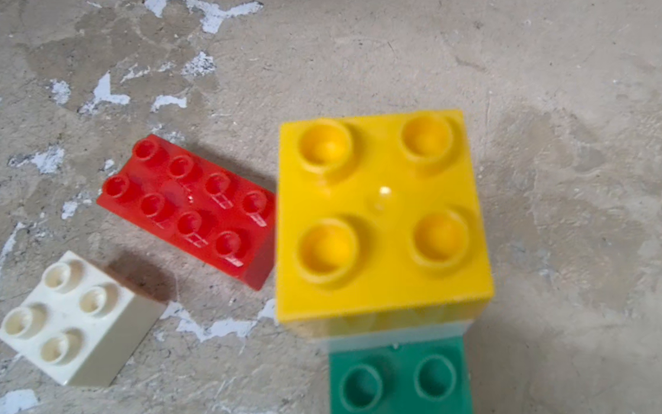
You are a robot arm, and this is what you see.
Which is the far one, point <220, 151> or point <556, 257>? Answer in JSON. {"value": "point <220, 151>"}
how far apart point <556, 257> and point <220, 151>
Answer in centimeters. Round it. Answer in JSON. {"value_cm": 15}
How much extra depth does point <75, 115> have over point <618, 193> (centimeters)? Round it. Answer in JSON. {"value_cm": 7}
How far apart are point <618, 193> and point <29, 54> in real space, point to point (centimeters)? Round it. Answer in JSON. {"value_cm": 29}
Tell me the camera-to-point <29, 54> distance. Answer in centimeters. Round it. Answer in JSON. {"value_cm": 24}
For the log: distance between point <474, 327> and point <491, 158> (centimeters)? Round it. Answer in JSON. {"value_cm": 7}
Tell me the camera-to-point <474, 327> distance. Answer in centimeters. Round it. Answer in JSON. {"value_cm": 14}
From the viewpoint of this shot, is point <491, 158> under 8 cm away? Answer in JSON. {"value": false}
